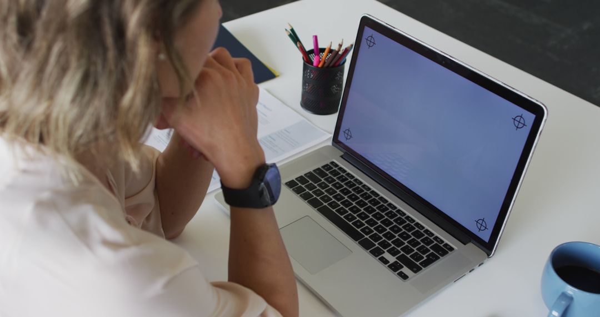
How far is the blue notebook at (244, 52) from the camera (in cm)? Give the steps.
Edge pixels: (219, 28), (275, 77)
Real span across the view: about 18.7 cm
Span in pixels = sqrt((275 - 219)^2 + (77 - 28)^2) = 74 px
Focal length: about 560 px
Depth = focal length * real span / span in pixels = 560 * 18.7 / 74 = 141.5 cm
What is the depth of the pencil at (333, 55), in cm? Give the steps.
Edge pixels: (343, 40), (321, 67)
Real span across the view: about 7.4 cm
Span in pixels = sqrt((343 - 321)^2 + (67 - 40)^2) = 35 px
Depth = focal length * real span / span in pixels = 560 * 7.4 / 35 = 118.4 cm
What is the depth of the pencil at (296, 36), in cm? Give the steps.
Edge pixels: (288, 22), (303, 47)
Real span across the view: about 6.6 cm
Span in pixels = sqrt((303 - 288)^2 + (47 - 22)^2) = 29 px
Depth = focal length * real span / span in pixels = 560 * 6.6 / 29 = 127.4 cm
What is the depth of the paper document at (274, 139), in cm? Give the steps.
Edge pixels: (146, 142), (329, 134)
Real span across the view: about 38.6 cm
Span in pixels = sqrt((329 - 146)^2 + (142 - 134)^2) = 183 px
Depth = focal length * real span / span in pixels = 560 * 38.6 / 183 = 118.1 cm
